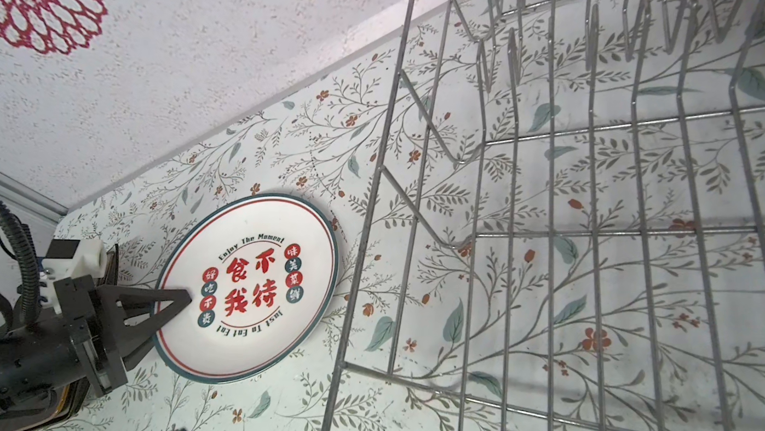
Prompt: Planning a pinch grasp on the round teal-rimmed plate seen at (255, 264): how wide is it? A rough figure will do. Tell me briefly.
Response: roughly 211 millimetres

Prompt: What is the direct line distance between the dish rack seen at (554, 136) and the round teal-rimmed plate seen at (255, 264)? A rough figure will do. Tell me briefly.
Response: roughly 312 millimetres

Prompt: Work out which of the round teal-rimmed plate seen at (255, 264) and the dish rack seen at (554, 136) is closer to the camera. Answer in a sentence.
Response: The dish rack is closest.

